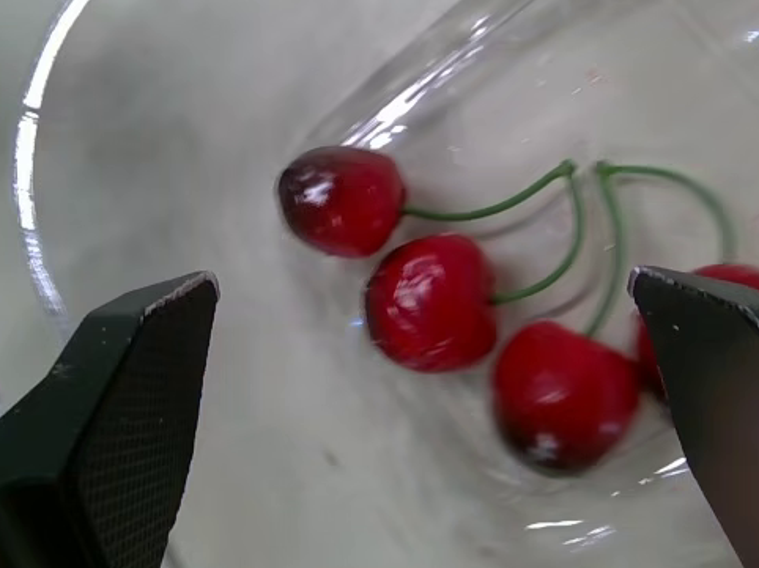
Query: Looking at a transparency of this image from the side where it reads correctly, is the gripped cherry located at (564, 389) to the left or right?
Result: right
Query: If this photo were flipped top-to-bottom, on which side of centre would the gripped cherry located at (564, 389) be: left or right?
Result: right
